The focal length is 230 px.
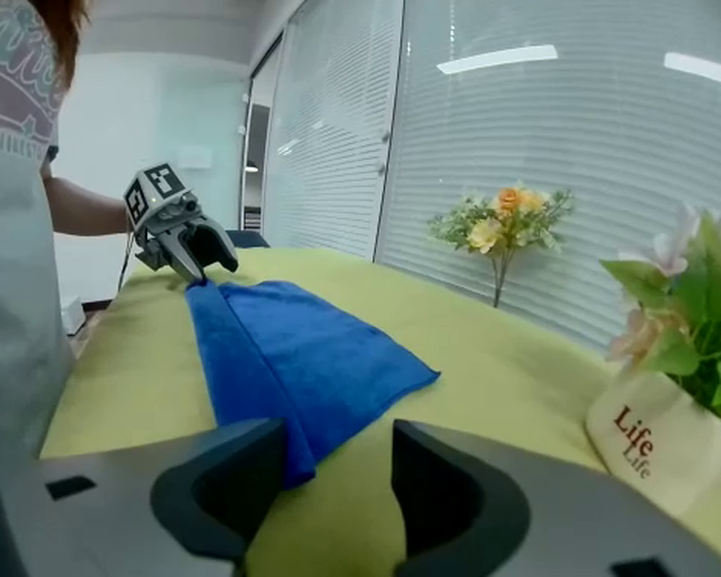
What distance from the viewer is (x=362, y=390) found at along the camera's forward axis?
158 mm

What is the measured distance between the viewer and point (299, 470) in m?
0.095

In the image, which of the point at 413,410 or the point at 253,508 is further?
the point at 413,410

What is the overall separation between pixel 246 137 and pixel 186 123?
1.946 ft

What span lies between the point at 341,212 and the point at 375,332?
2.223 feet

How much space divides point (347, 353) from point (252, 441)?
0.131m

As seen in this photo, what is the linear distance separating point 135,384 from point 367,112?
34.67 inches

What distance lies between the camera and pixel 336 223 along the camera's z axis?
85.6cm

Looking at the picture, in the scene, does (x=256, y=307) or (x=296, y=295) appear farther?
(x=296, y=295)

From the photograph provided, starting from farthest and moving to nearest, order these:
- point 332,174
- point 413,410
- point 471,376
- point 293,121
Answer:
point 293,121 > point 332,174 > point 471,376 > point 413,410

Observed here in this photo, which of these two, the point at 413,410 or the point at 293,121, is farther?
the point at 293,121

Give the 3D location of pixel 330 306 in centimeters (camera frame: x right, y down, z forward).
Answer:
(-3.7, 2.2, 28.4)

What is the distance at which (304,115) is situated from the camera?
0.998 meters

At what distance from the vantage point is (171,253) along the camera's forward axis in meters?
0.268

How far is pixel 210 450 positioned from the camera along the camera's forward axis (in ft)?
0.178

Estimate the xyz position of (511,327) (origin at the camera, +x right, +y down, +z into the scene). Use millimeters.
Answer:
(248, 60, 346)

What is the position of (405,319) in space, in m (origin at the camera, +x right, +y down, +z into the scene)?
(0.062, 0.042, 0.312)

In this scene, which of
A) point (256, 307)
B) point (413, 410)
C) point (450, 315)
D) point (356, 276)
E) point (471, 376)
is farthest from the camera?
point (356, 276)

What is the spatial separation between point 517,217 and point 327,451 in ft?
1.306

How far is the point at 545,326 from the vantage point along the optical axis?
0.378 meters

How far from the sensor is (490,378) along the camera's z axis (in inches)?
8.04

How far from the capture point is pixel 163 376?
128mm

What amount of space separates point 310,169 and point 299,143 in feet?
0.721
